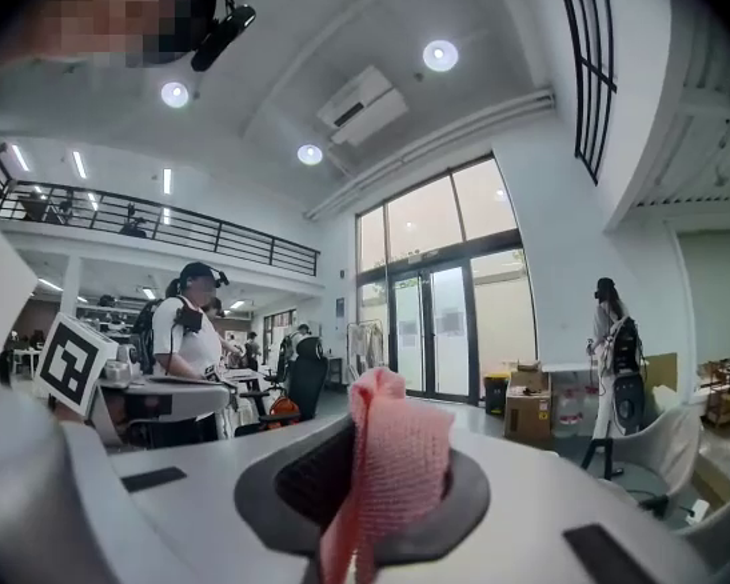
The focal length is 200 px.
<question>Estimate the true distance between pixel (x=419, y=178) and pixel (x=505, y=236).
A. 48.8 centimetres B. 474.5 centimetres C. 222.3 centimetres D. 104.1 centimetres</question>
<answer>C. 222.3 centimetres</answer>
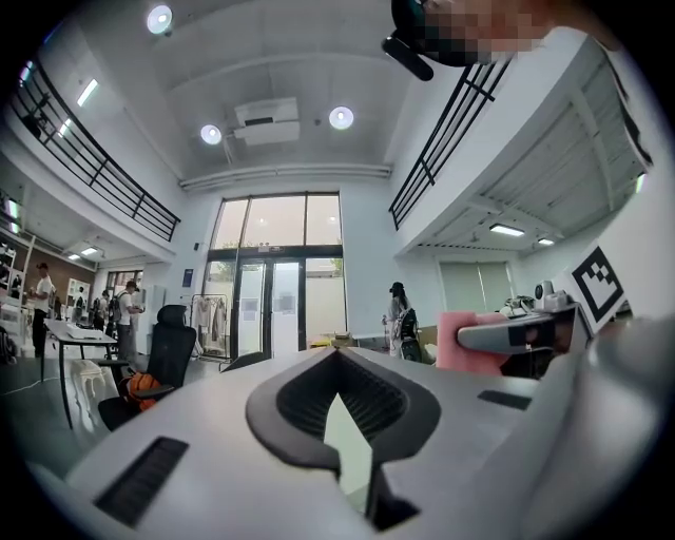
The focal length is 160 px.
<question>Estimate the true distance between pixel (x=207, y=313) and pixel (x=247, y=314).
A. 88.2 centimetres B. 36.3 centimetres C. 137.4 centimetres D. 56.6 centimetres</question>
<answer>A. 88.2 centimetres</answer>
